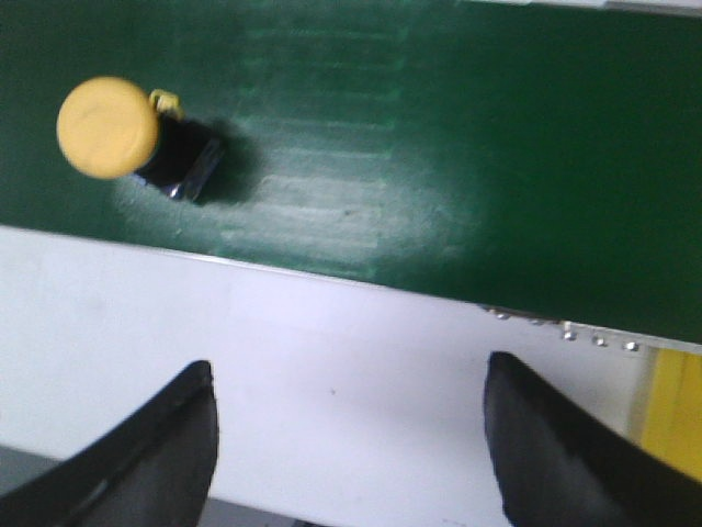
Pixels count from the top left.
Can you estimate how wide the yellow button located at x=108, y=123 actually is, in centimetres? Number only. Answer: 3.7
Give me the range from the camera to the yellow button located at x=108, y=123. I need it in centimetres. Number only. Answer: 20.1
